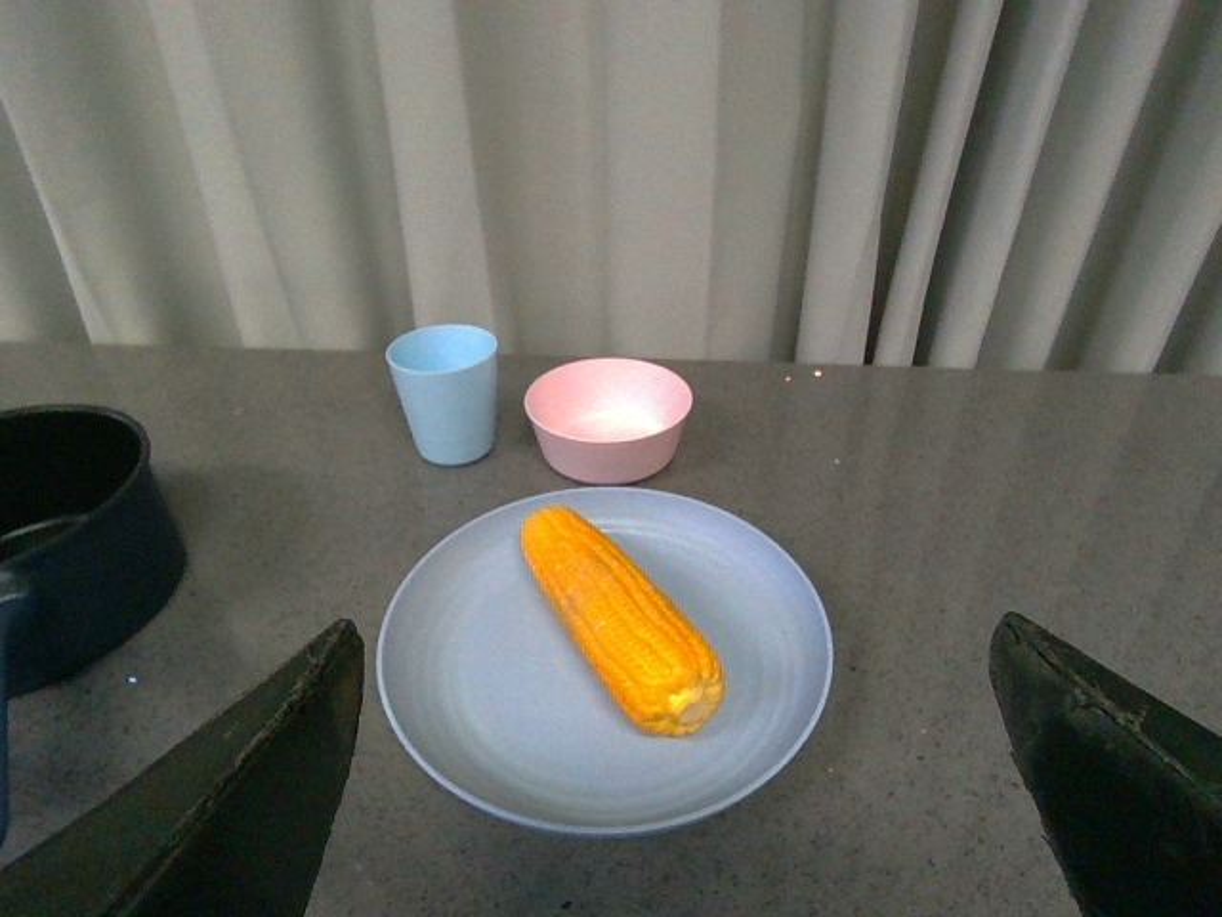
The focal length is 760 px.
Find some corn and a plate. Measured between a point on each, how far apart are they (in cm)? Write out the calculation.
Corn: at (652, 658), depth ≈ 34.0 cm
Plate: at (493, 702), depth ≈ 37.5 cm
Gap across the image ≈ 8.2 cm
Depth gap = 37.5 − 34.0 = 3.5 cm
Total distance = √(gap across the image² + depth gap²) = √(8.2² + 3.5²) = 8.9 cm
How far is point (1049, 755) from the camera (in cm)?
8.7
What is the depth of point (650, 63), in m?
0.56
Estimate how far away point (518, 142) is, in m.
0.63
